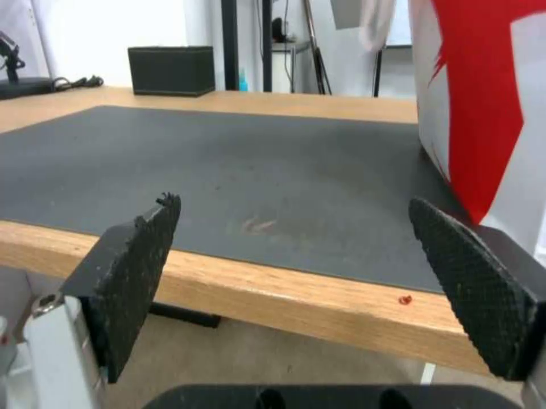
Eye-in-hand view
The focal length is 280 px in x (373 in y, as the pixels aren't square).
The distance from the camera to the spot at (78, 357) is 6 centimetres.
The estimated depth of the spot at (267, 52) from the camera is 143 centimetres.
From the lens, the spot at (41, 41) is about 94 centimetres away.
